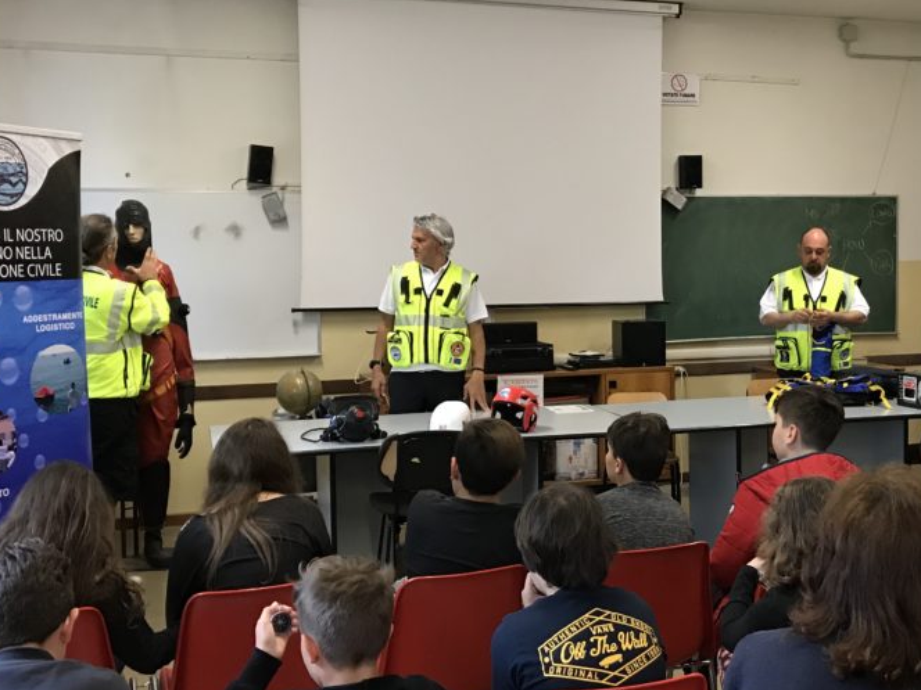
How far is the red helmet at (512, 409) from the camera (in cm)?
503.1
